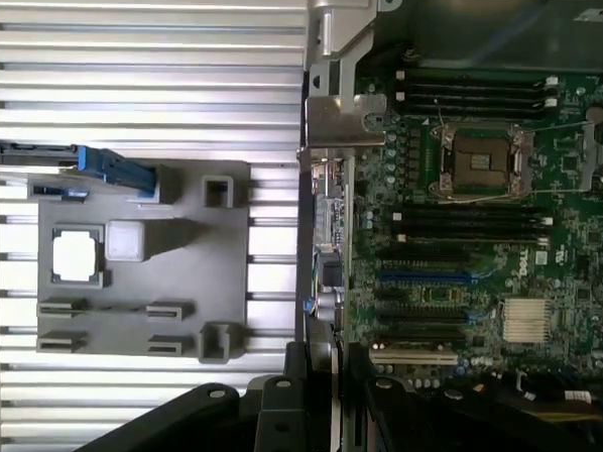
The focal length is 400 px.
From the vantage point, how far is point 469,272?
0.399m

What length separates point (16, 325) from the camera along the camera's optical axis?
41.4 cm

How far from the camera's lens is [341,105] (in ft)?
0.423

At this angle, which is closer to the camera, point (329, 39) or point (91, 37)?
point (329, 39)

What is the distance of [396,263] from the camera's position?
40.0 cm

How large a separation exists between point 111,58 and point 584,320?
560 mm

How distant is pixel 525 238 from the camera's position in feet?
1.292

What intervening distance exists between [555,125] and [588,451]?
15.87 inches

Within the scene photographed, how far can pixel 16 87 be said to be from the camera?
412mm

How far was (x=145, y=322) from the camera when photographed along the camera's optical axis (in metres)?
0.407

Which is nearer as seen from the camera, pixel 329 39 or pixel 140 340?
pixel 329 39

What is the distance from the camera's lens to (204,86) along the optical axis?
41.4 cm

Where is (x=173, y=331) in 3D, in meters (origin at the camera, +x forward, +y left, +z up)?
(0.412, 0.134, -0.111)

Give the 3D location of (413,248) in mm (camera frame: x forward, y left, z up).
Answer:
(400, -113, -23)

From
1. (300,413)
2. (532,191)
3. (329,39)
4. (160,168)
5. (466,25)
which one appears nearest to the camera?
(300,413)

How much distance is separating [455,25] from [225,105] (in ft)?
0.744

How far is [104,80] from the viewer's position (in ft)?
1.357

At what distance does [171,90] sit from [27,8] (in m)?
0.173

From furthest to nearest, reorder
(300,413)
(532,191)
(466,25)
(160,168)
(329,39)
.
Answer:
(532,191)
(160,168)
(466,25)
(329,39)
(300,413)

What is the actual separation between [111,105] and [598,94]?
0.498 meters

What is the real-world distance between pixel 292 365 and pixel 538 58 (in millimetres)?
385

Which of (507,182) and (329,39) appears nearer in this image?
(329,39)

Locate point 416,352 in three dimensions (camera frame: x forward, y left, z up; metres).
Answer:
(0.394, -0.115, -0.126)
